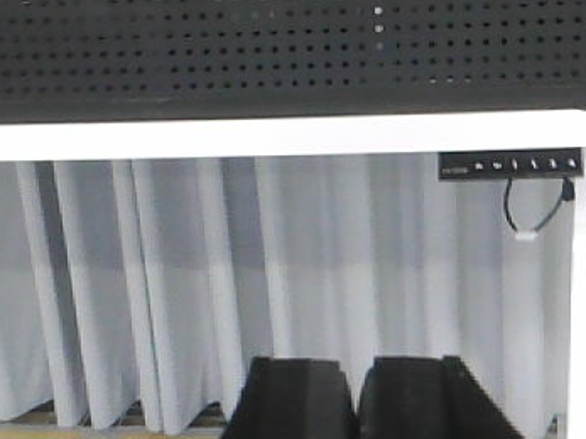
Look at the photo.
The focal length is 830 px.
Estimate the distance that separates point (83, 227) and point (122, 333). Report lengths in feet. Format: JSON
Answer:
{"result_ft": 0.8}
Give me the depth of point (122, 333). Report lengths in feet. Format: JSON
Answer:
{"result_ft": 5.6}
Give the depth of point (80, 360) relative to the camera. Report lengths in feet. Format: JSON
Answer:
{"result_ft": 5.7}
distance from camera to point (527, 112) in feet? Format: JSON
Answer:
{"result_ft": 2.5}
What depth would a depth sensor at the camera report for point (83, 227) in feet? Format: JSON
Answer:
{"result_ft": 5.3}
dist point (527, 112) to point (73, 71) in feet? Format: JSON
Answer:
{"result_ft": 1.4}
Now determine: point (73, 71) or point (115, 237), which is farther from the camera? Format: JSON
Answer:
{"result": "point (115, 237)"}
